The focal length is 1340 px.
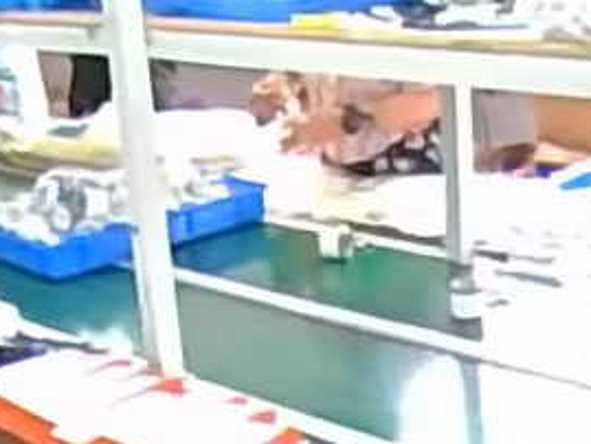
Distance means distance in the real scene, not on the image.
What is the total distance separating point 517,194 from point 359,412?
0.708 meters

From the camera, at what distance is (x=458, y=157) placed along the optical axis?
2.349 m

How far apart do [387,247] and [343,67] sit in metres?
0.548

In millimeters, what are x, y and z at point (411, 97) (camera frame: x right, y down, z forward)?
(250, -266, 2878)

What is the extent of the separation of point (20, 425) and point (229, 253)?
106.1 centimetres

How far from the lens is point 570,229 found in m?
2.421

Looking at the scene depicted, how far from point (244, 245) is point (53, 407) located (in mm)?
1113

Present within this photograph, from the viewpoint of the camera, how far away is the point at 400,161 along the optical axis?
2.964 metres

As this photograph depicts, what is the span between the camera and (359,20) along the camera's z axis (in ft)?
5.285

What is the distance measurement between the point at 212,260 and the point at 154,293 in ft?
2.889

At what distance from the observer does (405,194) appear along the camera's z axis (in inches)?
112.92

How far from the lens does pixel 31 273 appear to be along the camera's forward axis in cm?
259.5

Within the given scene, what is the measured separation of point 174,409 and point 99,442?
0.125 m

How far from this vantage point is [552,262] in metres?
2.369

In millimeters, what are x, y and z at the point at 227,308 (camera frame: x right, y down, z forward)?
(-141, 181, 2780)

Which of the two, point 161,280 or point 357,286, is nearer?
point 161,280

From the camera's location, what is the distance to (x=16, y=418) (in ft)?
6.103

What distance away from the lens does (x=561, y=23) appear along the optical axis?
1.357m

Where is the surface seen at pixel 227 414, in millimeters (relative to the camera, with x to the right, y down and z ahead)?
(-90, 255, 1772)
